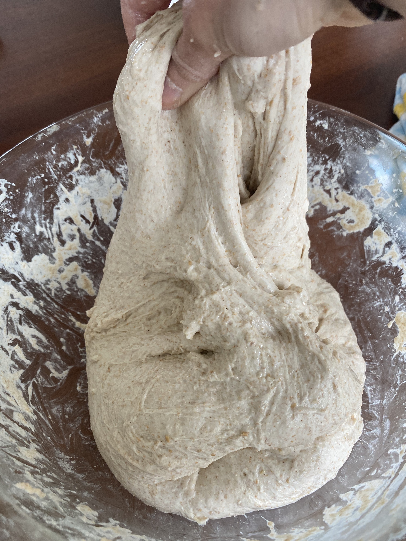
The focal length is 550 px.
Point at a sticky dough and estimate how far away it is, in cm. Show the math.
Position in the image: (218, 296)
Opposite edges: (180, 12), (229, 515)
Size in pixels = sqrt((229 - 180)**2 + (515 - 12)**2) = 505 px
True size ~ 28.0 cm
Depth = focal length * true size / size in pixels = 550 * 28.0 / 505 = 30.5 cm
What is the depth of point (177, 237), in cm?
31.4
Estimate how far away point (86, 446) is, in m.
0.35
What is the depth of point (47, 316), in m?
0.40
